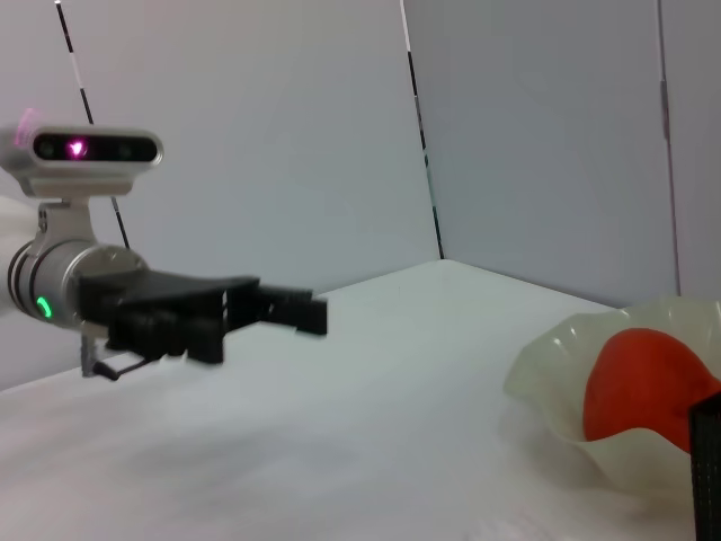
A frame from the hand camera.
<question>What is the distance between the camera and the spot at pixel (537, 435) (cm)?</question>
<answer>around 47.7 cm</answer>
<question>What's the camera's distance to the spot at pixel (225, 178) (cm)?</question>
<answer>around 85.0 cm</answer>
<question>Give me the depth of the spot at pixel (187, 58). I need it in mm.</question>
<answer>around 807 mm</answer>
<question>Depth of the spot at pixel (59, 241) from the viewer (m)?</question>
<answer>around 0.420 m</answer>
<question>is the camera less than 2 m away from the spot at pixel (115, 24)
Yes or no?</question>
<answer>yes</answer>
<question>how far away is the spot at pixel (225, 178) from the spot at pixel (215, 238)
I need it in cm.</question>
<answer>around 7.6 cm</answer>
